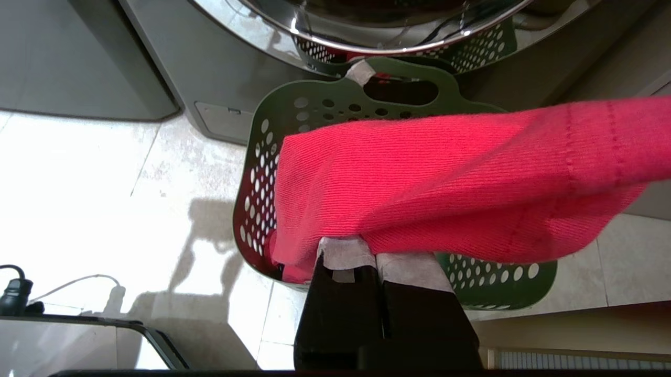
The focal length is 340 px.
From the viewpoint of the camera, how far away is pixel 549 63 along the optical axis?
0.444m

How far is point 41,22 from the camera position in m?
0.527

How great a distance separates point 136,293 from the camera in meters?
0.634

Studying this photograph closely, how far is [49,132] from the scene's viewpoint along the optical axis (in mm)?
754

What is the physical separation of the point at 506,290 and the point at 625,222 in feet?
1.903

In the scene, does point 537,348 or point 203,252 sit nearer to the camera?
point 537,348

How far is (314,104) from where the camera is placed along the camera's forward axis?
502mm

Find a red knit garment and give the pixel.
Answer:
(445, 173)

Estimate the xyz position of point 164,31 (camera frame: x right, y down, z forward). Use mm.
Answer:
(-246, -227, 488)

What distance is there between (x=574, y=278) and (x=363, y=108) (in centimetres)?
60.0

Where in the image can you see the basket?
[314,105]

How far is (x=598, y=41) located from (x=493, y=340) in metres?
0.431

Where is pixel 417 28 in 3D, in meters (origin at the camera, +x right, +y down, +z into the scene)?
(0.094, -0.186, 0.391)

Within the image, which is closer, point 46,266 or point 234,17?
point 234,17

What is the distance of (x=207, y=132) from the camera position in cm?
73.3

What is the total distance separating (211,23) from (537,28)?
15.76 inches

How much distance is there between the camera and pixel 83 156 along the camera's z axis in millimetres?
736

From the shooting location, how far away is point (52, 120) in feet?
2.513
